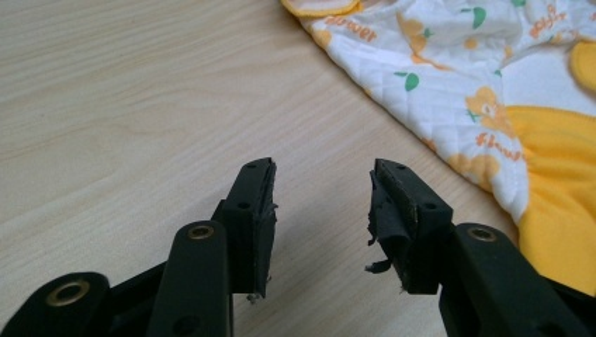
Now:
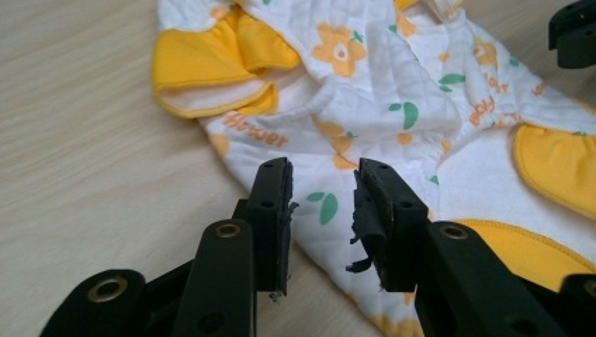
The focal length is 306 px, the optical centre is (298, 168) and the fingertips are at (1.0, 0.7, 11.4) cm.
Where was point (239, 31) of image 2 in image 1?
out of view
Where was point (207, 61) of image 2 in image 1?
out of view
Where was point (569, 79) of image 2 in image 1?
out of view
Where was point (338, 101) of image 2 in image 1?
[418, 4]
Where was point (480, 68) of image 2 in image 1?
out of view
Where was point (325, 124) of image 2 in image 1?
[407, 22]
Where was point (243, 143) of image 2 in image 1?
[343, 36]
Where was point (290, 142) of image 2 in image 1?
[377, 38]
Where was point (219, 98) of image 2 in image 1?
[322, 4]
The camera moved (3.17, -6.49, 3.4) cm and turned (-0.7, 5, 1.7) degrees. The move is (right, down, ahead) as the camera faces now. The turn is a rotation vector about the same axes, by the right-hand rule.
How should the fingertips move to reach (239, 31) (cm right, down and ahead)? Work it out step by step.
Same point in image 1: out of view, so can't triangulate
Estimated depth: about 16.2 cm
Right of the camera = (x - centre x) * depth / focal length = (239 - 298) * 16.2 / 306 = -3.1 cm
Down from the camera = (y - centre y) * depth / focal length = (31 - 168) * 16.2 / 306 = -7.3 cm
Offset = (right, down, depth) - fingertips = (-3.1, -7.3, 16.2) - (1.0, 0.7, 11.4) = (-4.1, -8.0, 4.8) cm
Would closing now pinch that exact spot? no
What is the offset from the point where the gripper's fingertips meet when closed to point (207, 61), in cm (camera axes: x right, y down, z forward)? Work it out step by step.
Same point in image 1: out of view, so can't triangulate
Estimated depth: about 14.6 cm
Right of the camera = (x - centre x) * depth / focal length = (207 - 298) * 14.6 / 306 = -4.3 cm
Down from the camera = (y - centre y) * depth / focal length = (61 - 168) * 14.6 / 306 = -5.1 cm
Offset = (right, down, depth) - fingertips = (-4.3, -5.1, 14.6) - (1.0, 0.7, 11.4) = (-5.3, -5.8, 3.2) cm
Would closing now pinch that exact spot? no
